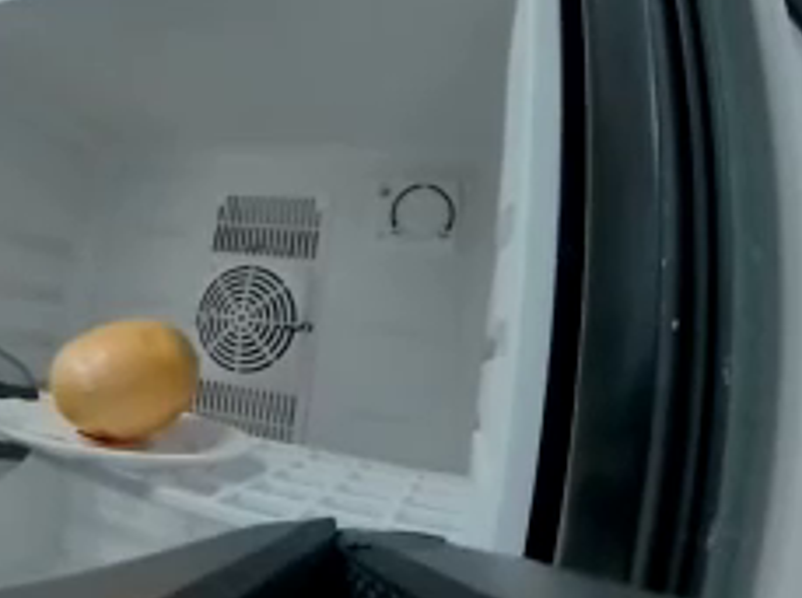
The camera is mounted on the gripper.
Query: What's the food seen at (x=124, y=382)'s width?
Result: about 2.7 in
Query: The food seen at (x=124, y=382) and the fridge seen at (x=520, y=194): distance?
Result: about 7.3 in
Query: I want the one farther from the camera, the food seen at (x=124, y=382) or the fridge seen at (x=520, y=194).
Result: the food
